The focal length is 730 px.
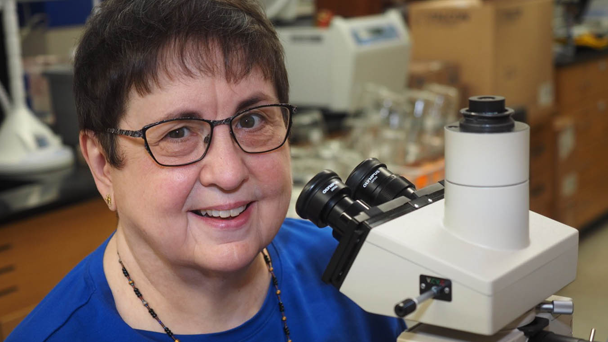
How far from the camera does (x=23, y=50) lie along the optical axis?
3.58 metres

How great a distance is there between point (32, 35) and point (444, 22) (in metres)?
2.03

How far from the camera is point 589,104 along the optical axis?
4.52 meters

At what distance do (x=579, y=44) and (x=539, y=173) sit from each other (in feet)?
3.85

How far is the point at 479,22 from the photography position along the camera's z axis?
3389mm

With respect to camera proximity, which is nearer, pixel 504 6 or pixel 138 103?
pixel 138 103

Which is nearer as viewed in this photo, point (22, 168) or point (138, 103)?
point (138, 103)

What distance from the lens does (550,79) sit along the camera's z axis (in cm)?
395

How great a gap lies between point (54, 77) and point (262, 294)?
191 cm

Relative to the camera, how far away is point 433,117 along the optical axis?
2838 mm

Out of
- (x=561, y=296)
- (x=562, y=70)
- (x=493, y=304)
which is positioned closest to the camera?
(x=493, y=304)

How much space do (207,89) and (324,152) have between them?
1470 mm

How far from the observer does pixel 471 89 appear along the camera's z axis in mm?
3443

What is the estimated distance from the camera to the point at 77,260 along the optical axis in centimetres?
238

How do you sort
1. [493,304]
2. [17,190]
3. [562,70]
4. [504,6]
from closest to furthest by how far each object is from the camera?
[493,304] → [17,190] → [504,6] → [562,70]

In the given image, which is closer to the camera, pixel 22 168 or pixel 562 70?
pixel 22 168

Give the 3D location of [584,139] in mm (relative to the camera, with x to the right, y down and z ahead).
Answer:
(1726, -195, 4496)

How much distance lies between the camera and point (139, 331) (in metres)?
1.05

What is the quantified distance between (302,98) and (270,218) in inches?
76.5

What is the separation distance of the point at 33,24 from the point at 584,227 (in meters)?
3.41

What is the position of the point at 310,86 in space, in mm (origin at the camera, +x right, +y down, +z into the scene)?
(27, -334, 2880)

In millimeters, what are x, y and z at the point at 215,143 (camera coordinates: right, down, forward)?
(-116, -36, 951)

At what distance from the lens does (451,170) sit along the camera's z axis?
2.56ft
